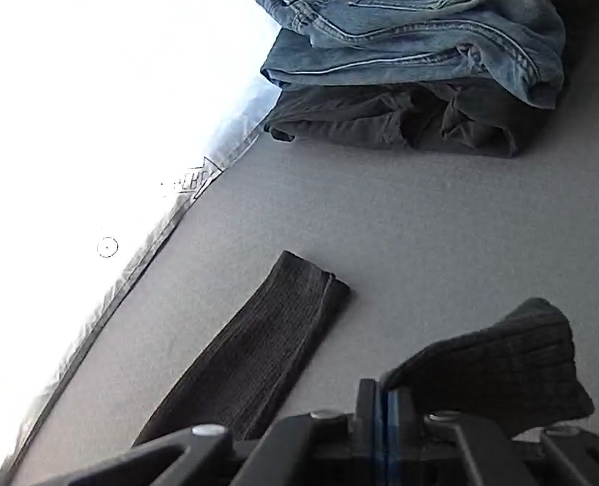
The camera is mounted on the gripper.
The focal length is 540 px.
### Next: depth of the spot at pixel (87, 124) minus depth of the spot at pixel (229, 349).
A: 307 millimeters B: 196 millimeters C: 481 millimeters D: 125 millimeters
B: 196 millimeters

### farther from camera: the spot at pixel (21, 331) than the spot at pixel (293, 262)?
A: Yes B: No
A: Yes

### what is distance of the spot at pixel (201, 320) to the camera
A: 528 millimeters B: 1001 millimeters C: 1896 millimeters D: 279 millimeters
A: 528 millimeters

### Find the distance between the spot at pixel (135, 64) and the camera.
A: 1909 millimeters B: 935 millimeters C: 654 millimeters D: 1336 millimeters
C: 654 millimeters

